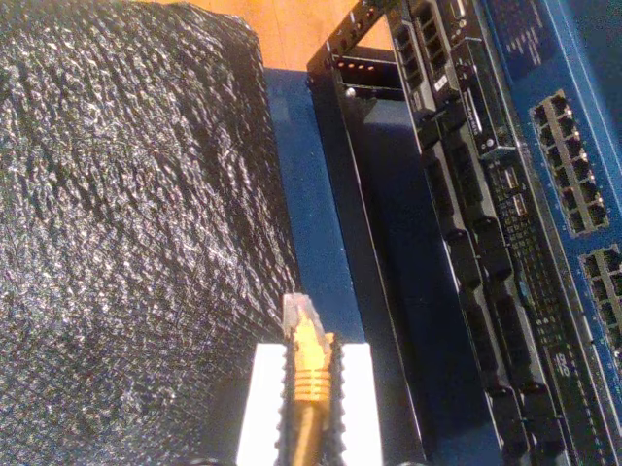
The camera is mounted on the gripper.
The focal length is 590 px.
### Estimate how far from the lens the point at x=332, y=47 is. Measure in mm. Roughly is fine. Write numbers in words.
five hundred seventy-seven millimetres

### Please compare the point at x=578, y=252 and the point at x=391, y=260 and say which is nearer to the camera.
the point at x=578, y=252

### The point at x=454, y=55 or the point at x=288, y=110, farther from camera?
the point at x=288, y=110

### please estimate depth for the point at x=532, y=251
Measure in mm. Roughly is fine. Write numbers in words.
three hundred seventy-four millimetres

### Compute the depth of the point at x=578, y=128 in camera coordinates. Measure in mm. Roughly is fine. Write numbers in words.
three hundred fifty-four millimetres

